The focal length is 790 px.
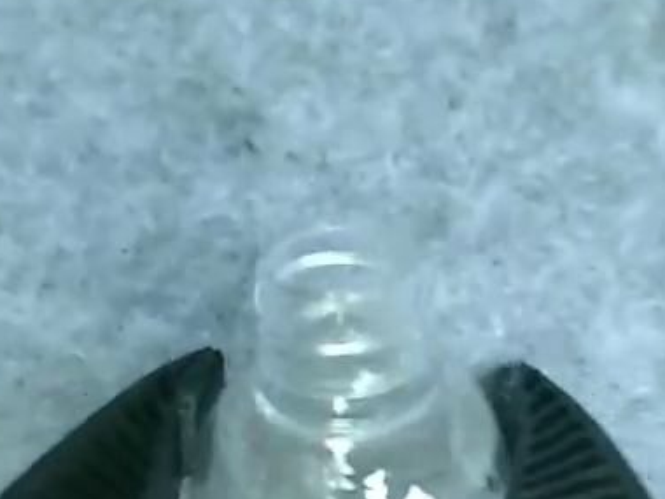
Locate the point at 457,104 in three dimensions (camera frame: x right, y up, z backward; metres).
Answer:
(0.016, 0.019, -0.102)

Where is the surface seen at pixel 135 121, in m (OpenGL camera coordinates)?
(-0.026, 0.017, -0.104)

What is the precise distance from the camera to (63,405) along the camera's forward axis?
0.126 m

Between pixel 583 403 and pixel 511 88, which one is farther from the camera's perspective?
pixel 583 403

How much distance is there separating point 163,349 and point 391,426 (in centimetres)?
3.6

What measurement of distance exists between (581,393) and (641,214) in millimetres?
30

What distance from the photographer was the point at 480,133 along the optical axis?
10.4 centimetres

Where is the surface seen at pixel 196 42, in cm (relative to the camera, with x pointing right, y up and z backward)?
(-1.7, 2.6, -9.9)

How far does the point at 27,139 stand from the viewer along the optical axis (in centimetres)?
10.6

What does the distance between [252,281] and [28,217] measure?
33 millimetres

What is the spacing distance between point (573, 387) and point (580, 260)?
0.071 ft

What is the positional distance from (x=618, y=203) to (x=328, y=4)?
4.7cm

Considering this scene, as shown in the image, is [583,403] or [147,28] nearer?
[147,28]

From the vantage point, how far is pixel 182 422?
10.7cm

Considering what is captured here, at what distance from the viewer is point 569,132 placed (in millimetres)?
103

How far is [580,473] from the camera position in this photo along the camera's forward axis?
0.097 metres

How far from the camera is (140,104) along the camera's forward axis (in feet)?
0.338

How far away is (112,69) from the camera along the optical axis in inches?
3.98

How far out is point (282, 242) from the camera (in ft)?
0.366
